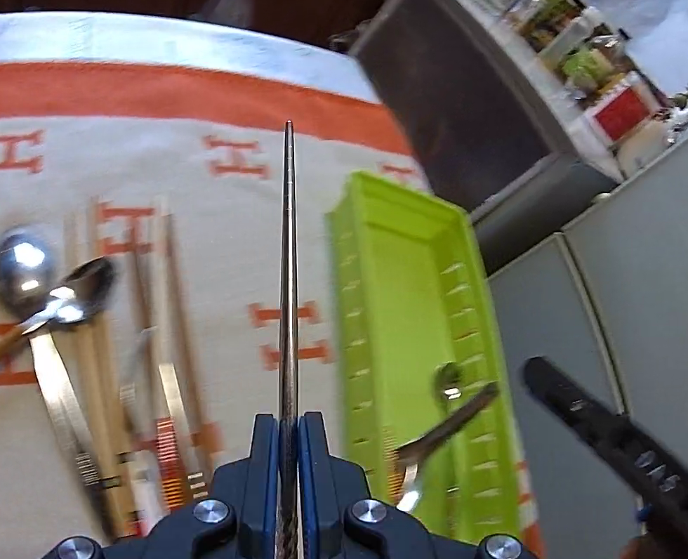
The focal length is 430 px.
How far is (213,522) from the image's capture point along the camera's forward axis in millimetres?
67

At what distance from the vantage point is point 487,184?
71.2 cm

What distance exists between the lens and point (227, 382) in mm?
235

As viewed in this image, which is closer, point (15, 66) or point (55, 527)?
point (55, 527)

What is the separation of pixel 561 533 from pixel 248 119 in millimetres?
742

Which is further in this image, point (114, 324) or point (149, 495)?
point (114, 324)

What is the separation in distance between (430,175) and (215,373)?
67.9 centimetres

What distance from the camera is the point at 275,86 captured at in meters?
0.395

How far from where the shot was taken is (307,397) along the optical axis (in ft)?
0.847

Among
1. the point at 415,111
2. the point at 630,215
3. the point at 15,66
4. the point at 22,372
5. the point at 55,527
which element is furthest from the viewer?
the point at 415,111

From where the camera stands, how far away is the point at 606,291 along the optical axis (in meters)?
0.560

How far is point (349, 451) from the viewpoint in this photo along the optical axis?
25.3cm

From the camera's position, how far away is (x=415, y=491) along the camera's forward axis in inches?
9.95

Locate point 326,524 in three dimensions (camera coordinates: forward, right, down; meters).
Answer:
(0.069, -0.002, 0.044)

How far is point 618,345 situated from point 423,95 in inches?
23.06

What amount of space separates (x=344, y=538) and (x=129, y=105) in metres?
0.337

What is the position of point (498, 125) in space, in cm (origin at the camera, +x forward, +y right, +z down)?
(68.7, 27.3, -26.8)
